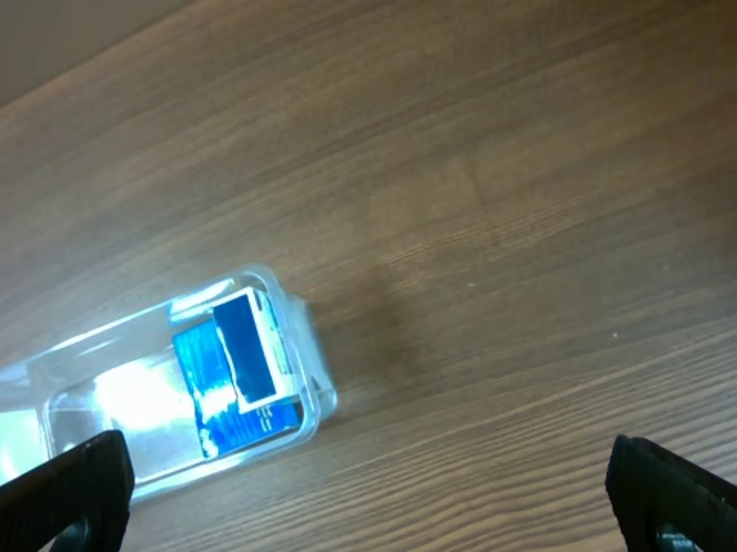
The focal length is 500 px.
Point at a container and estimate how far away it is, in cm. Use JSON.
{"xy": [108, 382], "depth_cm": 48.1}
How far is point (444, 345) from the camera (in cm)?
42.1
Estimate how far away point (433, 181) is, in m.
0.45
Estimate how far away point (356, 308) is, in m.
0.44
